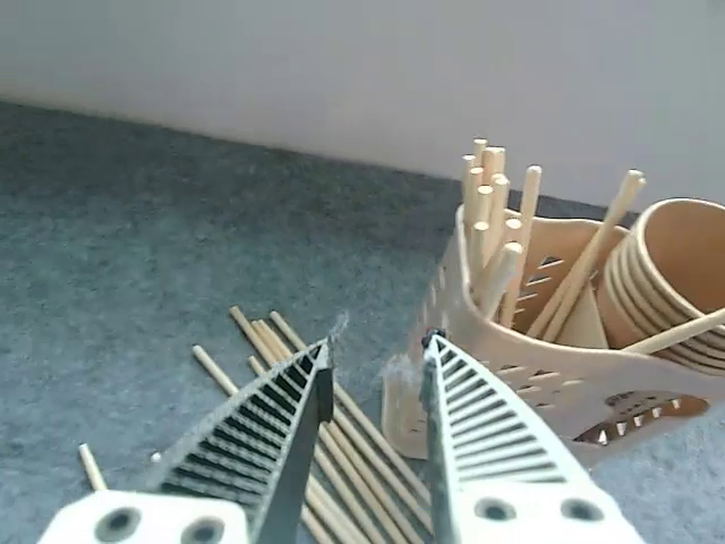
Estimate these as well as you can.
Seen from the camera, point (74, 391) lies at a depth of 0.302m.
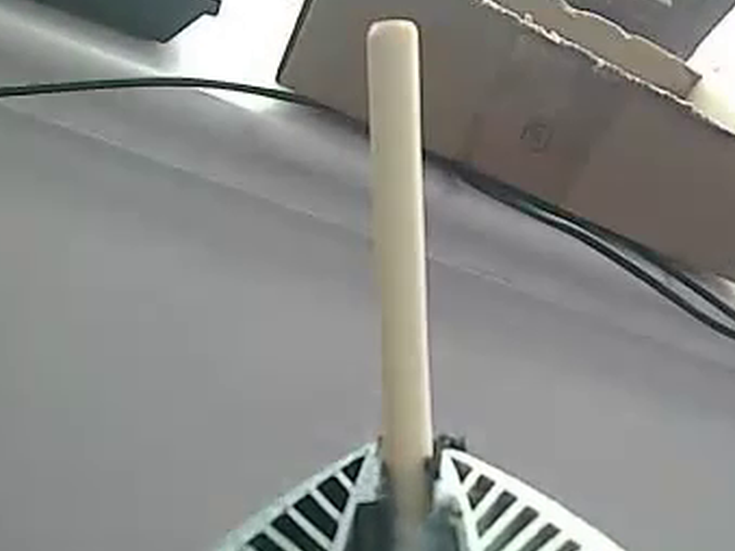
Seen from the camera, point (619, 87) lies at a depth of 0.303m.
